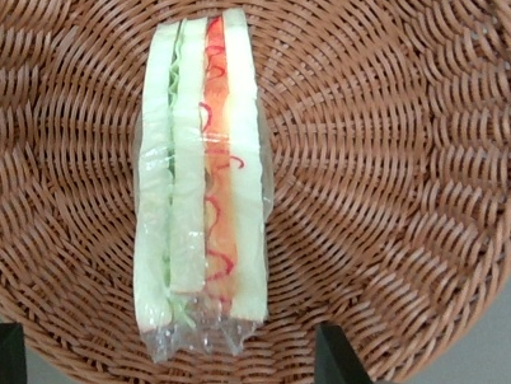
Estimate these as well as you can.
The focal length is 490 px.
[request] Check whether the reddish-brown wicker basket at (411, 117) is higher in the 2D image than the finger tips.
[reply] Yes.
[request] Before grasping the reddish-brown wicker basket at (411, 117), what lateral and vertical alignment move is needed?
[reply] Move the gripper 11.9 cm to the right and 6.5 cm up.
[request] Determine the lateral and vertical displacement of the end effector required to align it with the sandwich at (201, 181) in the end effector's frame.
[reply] To line the gripper up with the sandwich at (201, 181) in its own frame, it should move 0.9 cm to the right and 4.5 cm up.
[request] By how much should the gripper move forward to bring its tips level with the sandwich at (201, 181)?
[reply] 3.3 cm from the fingertips.
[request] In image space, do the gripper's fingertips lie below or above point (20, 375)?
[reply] In the 2D image, the gripper's fingertips are above point (20, 375).
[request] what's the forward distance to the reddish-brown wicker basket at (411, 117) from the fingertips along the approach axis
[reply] Close to 10.8 cm.
